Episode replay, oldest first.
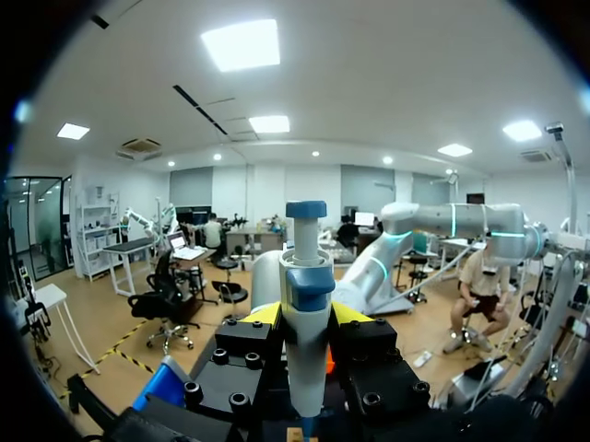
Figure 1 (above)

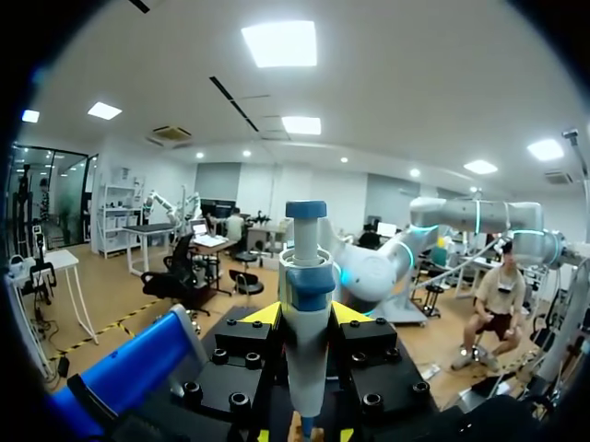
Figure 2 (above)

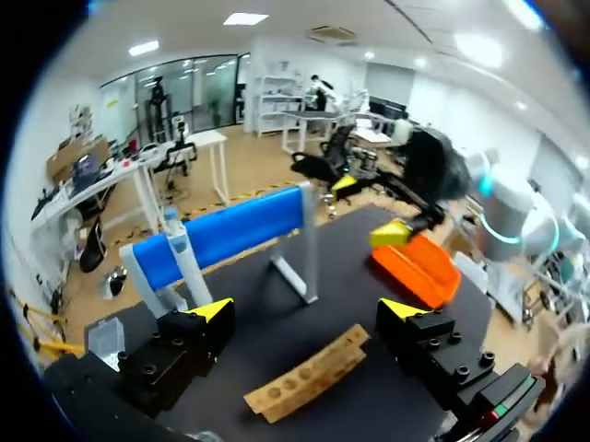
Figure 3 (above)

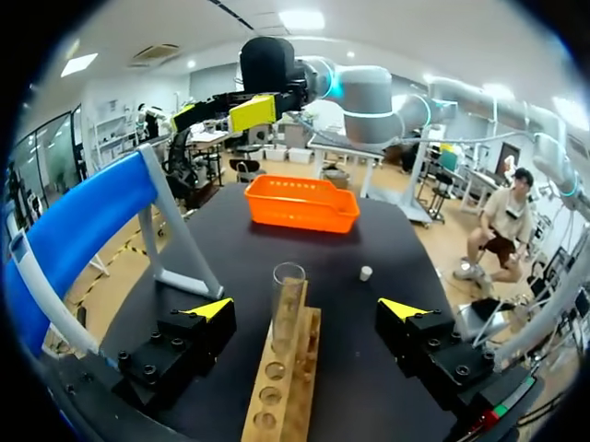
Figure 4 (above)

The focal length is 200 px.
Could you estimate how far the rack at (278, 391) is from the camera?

0.15 m.

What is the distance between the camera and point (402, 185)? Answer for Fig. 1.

5.16 m.

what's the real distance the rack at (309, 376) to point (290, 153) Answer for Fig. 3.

3.40 m.

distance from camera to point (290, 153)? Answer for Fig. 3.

3.25 m.

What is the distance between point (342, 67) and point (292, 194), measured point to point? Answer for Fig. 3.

6.05 m.

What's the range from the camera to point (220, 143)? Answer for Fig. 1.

3.44 m.

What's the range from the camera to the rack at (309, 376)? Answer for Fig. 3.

0.25 m.

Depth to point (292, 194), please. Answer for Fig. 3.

0.29 m.

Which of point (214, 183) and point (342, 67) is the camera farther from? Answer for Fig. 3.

Point (342, 67).

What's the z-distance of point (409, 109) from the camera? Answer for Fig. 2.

1.84 m.

